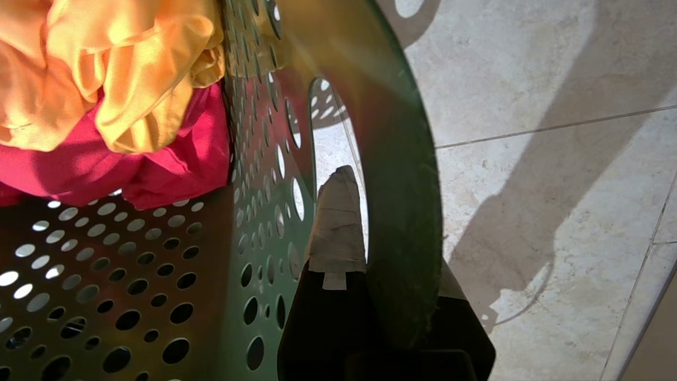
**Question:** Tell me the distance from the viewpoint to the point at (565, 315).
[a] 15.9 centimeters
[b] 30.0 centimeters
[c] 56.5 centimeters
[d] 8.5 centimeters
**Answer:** c

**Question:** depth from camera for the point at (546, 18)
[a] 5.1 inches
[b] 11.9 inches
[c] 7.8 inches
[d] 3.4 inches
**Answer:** b

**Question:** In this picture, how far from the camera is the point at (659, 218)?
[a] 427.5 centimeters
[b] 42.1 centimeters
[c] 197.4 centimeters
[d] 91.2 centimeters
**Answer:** b

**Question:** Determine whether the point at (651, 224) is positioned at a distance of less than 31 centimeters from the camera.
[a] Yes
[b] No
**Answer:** b

